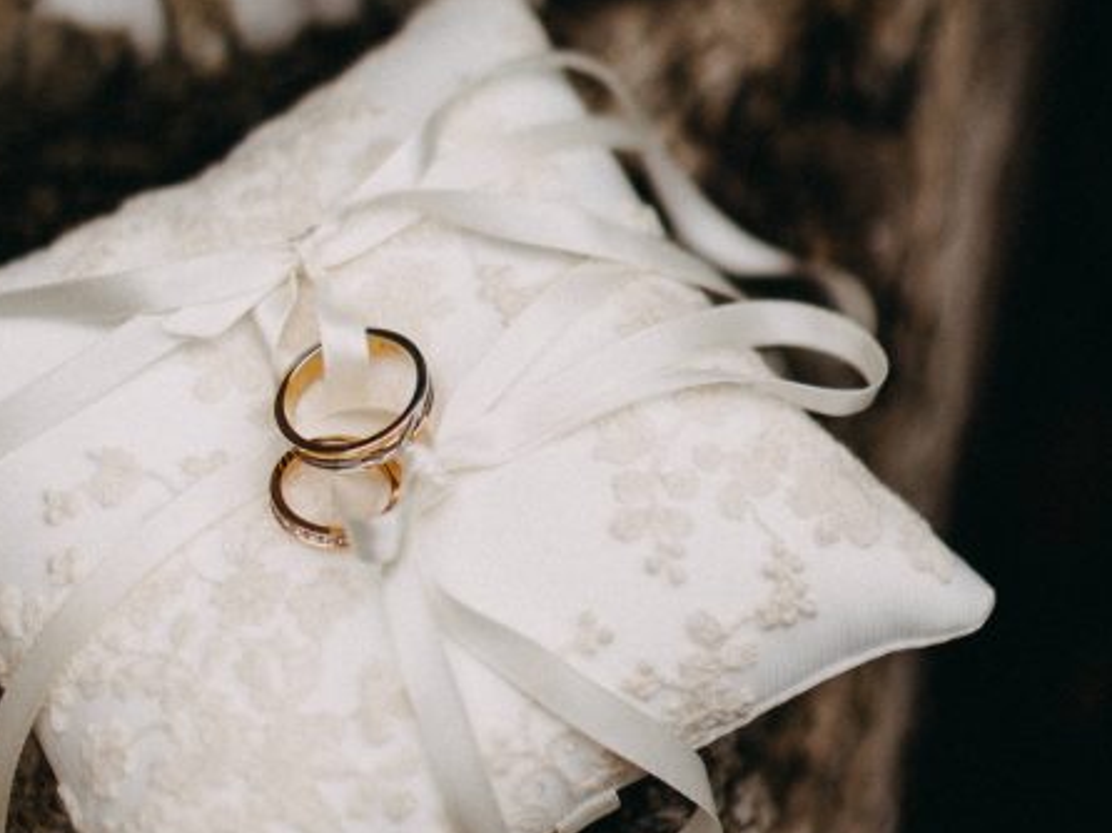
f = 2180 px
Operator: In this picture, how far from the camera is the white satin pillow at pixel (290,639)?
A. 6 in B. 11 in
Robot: B. 11 in
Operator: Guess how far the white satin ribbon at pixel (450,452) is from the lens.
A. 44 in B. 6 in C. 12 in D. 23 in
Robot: C. 12 in
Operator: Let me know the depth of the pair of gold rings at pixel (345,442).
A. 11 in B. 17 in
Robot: A. 11 in
